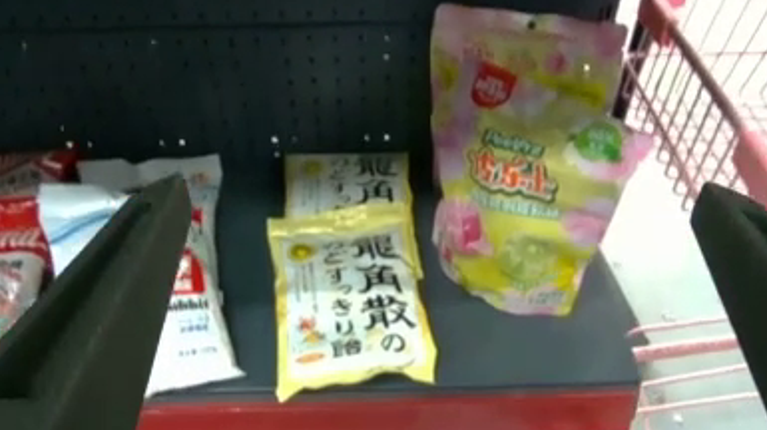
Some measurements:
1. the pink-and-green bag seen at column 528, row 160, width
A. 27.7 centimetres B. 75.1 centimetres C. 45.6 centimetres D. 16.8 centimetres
D. 16.8 centimetres
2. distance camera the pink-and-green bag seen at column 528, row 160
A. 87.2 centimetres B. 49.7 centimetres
B. 49.7 centimetres
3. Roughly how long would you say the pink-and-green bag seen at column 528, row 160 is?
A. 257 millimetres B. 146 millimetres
A. 257 millimetres
